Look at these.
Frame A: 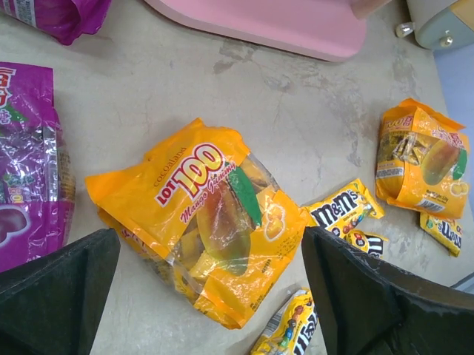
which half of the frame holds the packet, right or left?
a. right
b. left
a. right
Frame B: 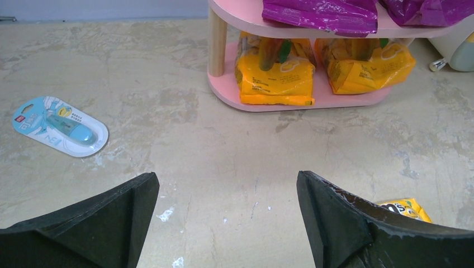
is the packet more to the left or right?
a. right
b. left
b. left
